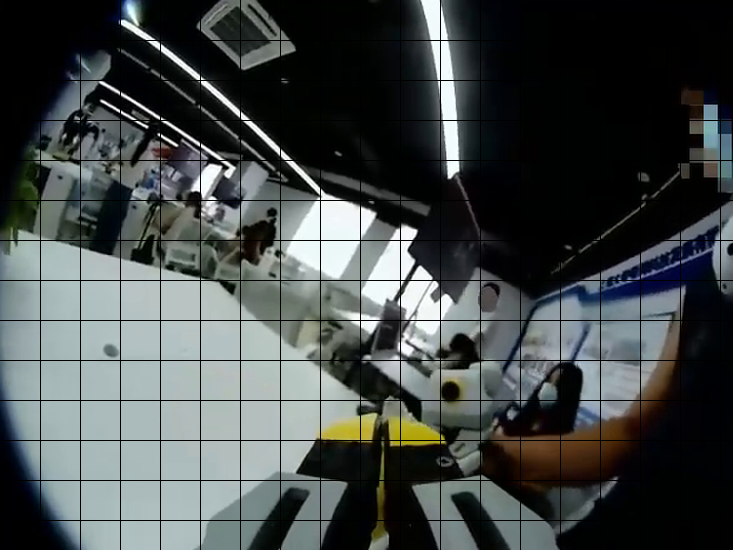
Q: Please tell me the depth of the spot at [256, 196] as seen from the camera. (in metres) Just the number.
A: 5.93
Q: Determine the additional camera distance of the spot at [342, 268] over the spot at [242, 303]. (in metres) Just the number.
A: 3.93
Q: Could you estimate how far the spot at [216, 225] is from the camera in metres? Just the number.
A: 3.20
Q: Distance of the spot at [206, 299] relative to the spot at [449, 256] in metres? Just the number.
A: 1.01
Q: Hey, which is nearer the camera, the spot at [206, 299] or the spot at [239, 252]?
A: spot at [206, 299]
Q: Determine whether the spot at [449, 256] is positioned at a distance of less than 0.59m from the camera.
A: no
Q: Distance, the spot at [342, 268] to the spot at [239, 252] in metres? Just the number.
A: 2.64
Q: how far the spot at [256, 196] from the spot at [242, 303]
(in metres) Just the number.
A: 5.79
